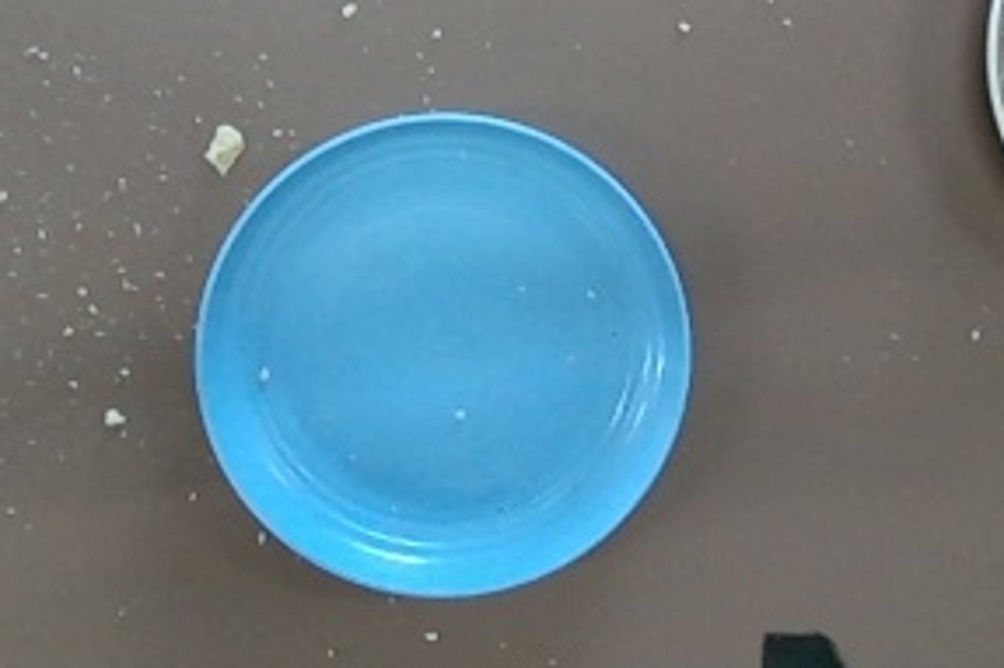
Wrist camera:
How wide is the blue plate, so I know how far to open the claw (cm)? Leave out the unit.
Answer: 19.7
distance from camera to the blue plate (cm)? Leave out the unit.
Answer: 55.7
